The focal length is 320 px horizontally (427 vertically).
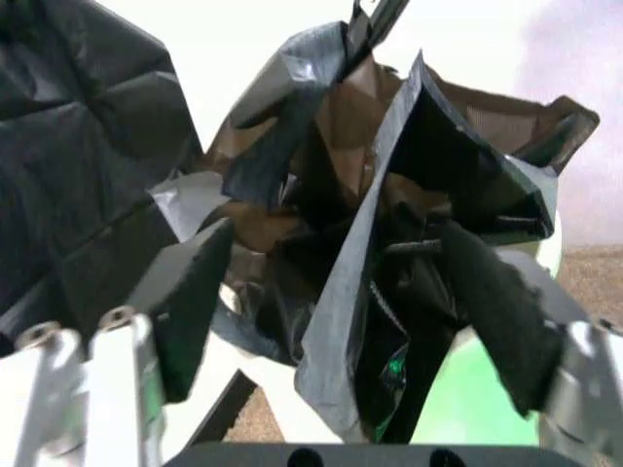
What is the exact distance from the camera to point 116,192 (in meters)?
0.403

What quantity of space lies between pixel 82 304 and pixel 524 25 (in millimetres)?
696

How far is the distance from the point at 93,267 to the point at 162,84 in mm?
196

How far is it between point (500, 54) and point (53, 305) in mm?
688

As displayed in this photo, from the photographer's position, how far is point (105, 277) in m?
0.394

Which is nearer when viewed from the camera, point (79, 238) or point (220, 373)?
point (79, 238)

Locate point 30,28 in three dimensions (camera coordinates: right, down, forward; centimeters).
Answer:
(-30.3, -16.8, 34.0)

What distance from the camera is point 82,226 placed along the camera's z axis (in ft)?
1.219

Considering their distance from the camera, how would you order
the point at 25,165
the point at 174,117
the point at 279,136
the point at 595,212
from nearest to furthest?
the point at 279,136
the point at 25,165
the point at 174,117
the point at 595,212

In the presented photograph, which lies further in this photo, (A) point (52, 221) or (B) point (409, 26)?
(B) point (409, 26)

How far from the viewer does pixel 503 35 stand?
517 mm

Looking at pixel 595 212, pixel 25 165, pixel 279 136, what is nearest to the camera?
pixel 279 136

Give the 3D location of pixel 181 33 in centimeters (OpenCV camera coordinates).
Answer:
(-22.4, -26.3, 54.5)

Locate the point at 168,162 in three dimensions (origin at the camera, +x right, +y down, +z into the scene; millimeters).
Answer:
(-196, -75, 437)

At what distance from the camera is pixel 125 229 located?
0.412 meters

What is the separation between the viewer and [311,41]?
20.7 centimetres

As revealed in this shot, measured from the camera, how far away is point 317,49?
209 mm

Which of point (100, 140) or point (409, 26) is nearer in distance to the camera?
point (100, 140)

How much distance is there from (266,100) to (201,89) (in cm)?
42.3

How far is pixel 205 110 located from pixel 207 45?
96 millimetres

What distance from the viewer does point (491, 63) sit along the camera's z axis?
0.540 m

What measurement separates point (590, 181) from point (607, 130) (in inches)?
2.55

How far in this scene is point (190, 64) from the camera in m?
0.557
